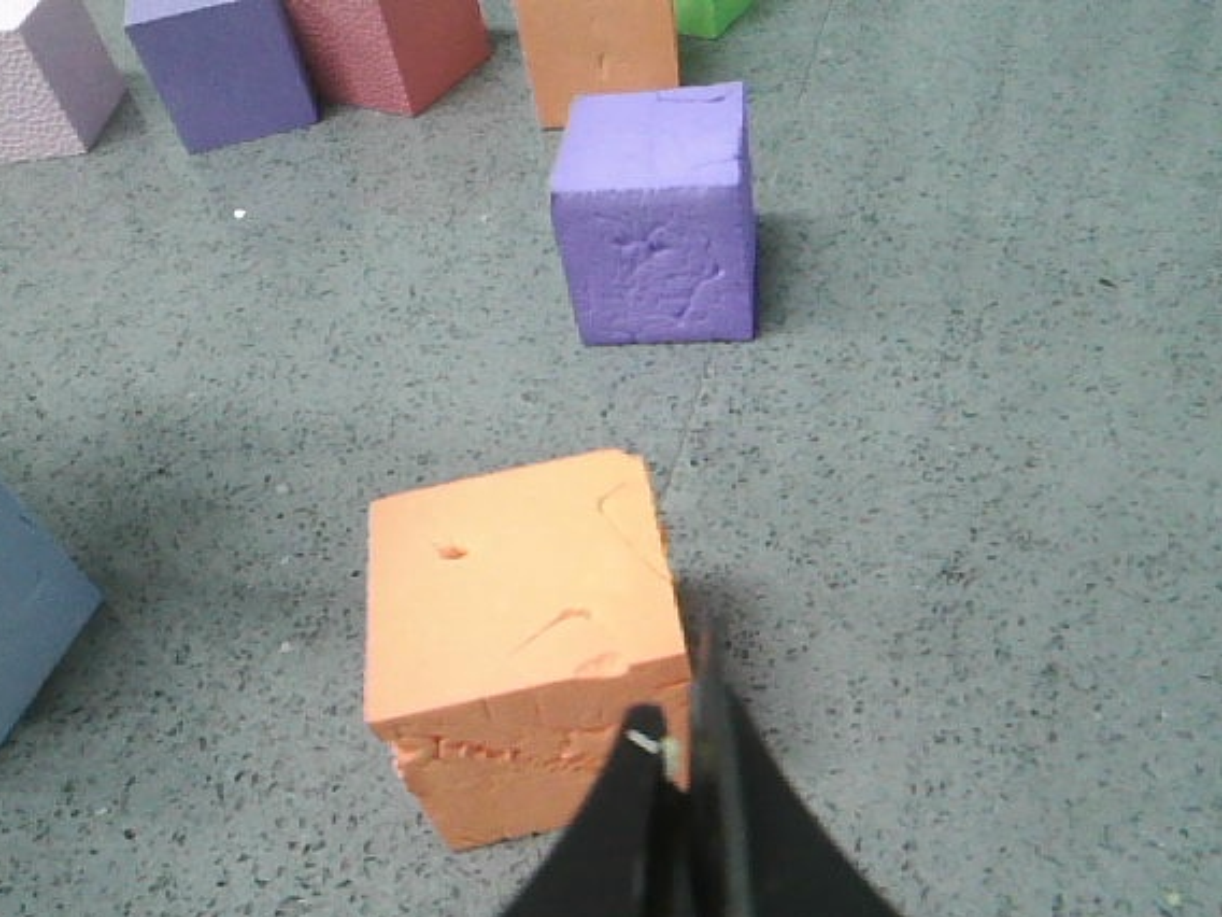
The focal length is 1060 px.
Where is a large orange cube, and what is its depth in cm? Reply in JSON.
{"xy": [523, 603], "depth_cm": 21.7}
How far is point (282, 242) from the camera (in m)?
0.427
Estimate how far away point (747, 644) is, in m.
0.274
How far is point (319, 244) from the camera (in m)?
0.424
